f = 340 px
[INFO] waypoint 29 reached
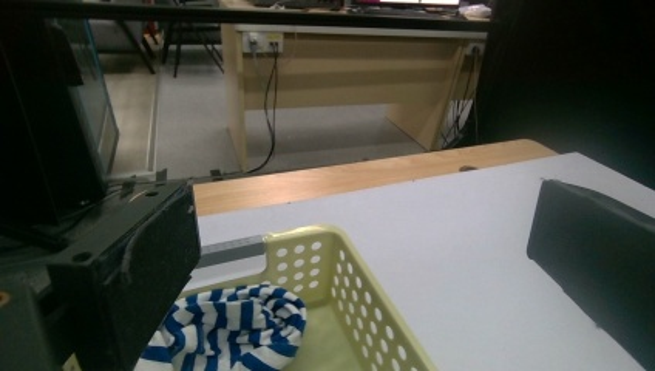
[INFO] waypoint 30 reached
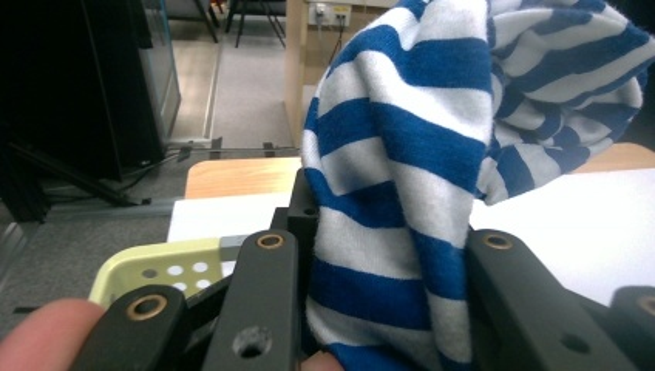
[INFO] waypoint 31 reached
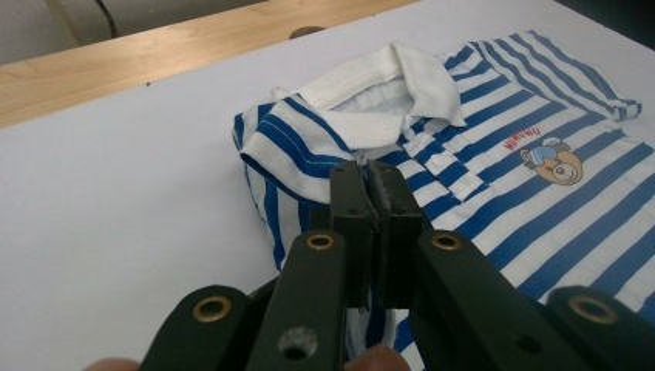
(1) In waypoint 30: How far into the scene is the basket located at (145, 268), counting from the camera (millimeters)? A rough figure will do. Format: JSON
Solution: {"estimate_mm": 204}
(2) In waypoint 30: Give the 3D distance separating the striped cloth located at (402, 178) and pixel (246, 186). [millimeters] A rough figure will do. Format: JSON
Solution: {"estimate_mm": 372}
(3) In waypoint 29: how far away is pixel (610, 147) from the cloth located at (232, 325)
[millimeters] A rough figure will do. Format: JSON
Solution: {"estimate_mm": 1199}
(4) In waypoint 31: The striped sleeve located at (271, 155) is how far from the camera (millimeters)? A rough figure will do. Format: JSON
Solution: {"estimate_mm": 114}
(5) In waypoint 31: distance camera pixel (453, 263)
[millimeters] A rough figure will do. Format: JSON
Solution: {"estimate_mm": 66}
